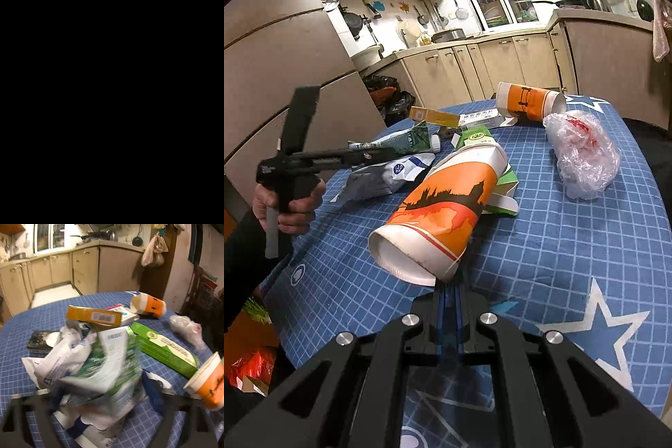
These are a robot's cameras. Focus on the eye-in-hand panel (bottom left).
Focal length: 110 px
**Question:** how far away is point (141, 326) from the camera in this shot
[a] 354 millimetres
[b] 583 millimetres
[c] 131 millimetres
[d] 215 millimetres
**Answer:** [d]

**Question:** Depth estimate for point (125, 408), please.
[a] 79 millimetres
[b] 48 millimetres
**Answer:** [a]

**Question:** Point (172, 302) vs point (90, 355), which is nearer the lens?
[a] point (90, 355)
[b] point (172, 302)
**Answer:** [a]

